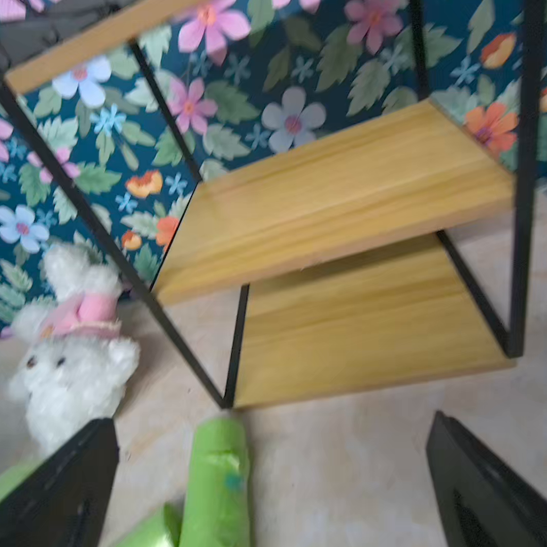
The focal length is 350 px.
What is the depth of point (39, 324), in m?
0.556
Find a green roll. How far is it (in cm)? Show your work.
Position in the image: (217, 510)
Endpoints: (187, 486), (246, 486)
Size in pixels = 246 − 187 = 59 px
Real size ≈ 4.8 cm
Distance = focal length × real size / size in pixels = 350 × 4.8 / 59 = 28.5 cm
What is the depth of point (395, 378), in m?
0.336
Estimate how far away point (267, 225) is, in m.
0.302
